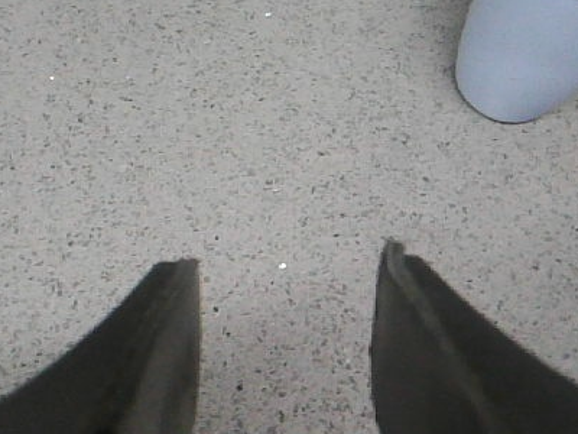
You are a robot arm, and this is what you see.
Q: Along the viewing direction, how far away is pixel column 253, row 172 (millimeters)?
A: 339 millimetres
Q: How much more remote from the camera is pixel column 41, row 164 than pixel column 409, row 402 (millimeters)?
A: 223 millimetres
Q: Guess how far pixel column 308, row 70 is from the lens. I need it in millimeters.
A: 370 millimetres
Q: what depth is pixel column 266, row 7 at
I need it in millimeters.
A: 385 millimetres
